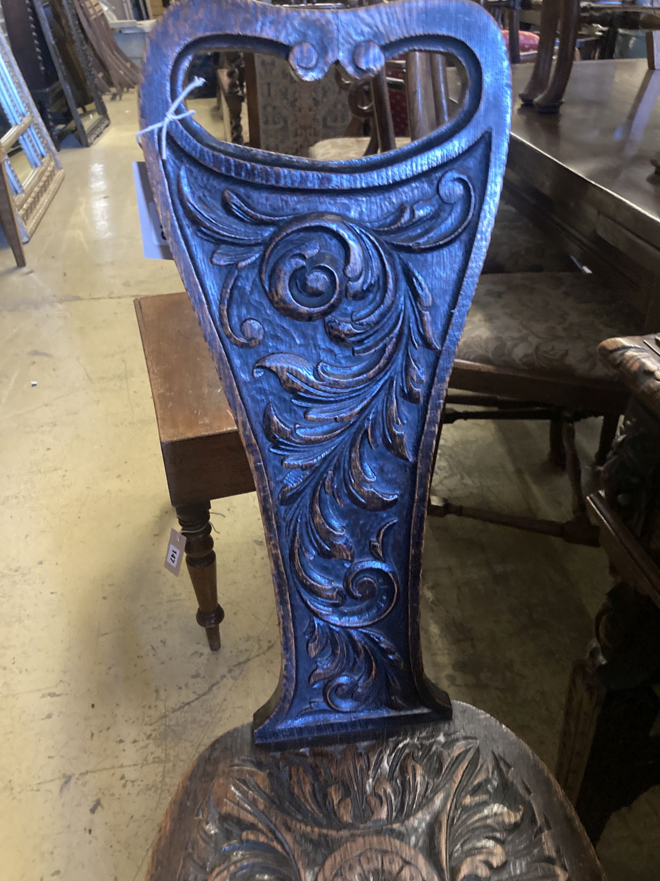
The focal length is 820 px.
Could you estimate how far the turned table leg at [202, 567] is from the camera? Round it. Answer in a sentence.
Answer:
The range from the camera to the turned table leg at [202, 567] is 129 centimetres.
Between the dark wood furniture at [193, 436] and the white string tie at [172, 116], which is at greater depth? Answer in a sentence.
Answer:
Comparing the dark wood furniture at [193, 436] with the white string tie at [172, 116], the object at greater depth is the dark wood furniture.
